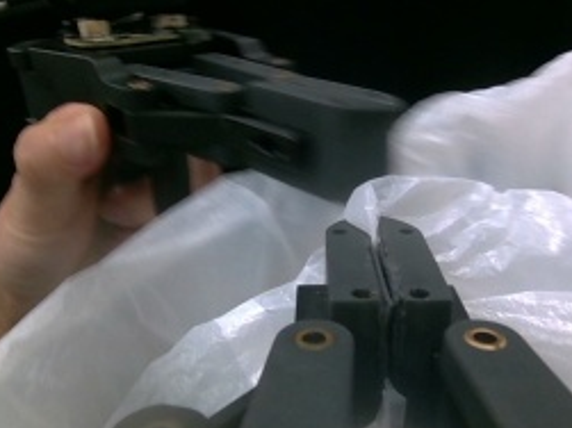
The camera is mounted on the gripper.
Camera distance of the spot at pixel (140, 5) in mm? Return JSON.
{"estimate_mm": 180}
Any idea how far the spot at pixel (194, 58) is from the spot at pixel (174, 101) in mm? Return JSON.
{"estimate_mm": 31}
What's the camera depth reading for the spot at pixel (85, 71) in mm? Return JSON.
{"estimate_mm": 156}
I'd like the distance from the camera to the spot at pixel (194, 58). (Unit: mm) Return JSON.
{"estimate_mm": 174}
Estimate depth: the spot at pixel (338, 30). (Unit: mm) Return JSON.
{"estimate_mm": 988}
